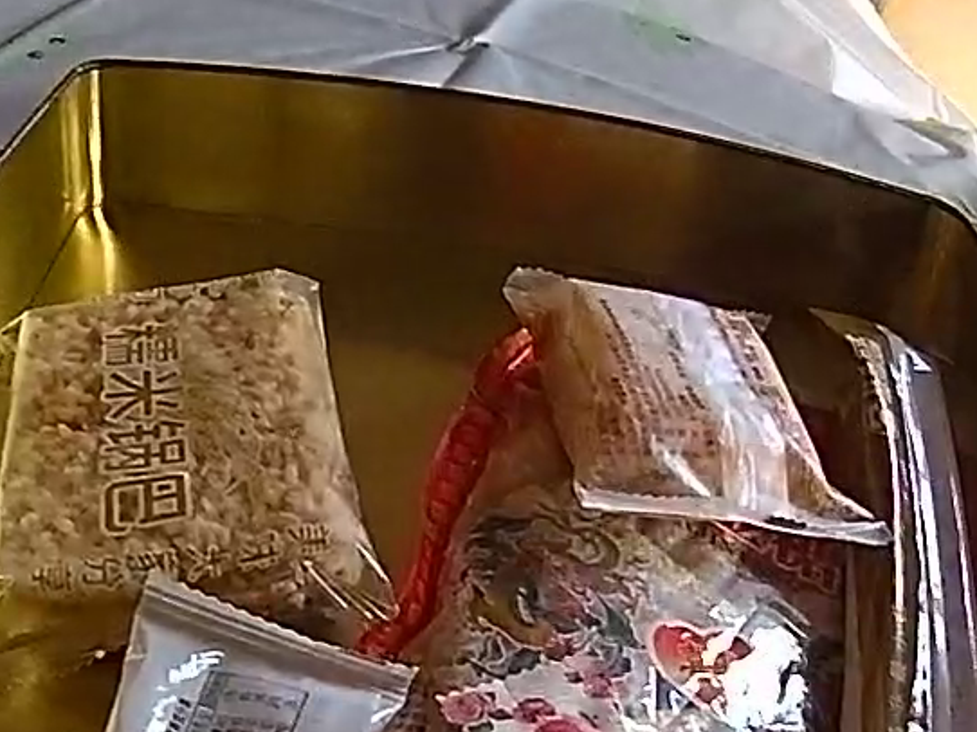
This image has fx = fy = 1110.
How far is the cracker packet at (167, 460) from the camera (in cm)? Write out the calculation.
Real size ≈ 7.3 cm
Endpoints: (0, 468), (347, 452)
Size in the image = √((347 - 0)² + (468 - 452)²) = 347 px
Depth = focal length · real size / size in the image = 1110 · 7.3 / 347 = 23.4 cm
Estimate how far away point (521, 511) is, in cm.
23.3
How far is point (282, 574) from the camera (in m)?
0.206
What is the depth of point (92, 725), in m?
0.215
